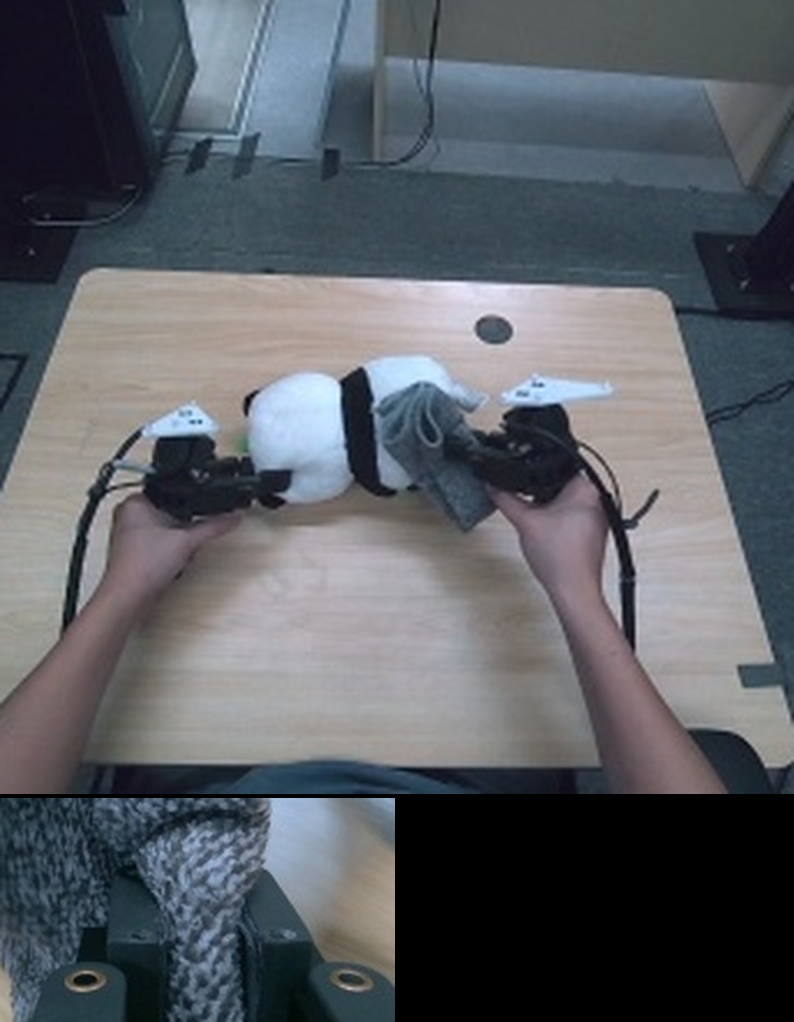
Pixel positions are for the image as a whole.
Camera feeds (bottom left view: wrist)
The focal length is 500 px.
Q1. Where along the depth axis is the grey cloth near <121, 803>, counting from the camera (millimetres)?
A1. About 86 mm.

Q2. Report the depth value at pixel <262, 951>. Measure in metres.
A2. Looks like 0.077 m.

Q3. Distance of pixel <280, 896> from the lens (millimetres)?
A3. Roughly 91 mm.

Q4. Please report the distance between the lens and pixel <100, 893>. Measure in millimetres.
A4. It's about 97 mm away.

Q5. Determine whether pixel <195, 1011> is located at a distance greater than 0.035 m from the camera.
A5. Yep.

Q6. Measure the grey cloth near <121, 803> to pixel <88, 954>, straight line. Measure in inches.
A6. Close to 1.0 in.

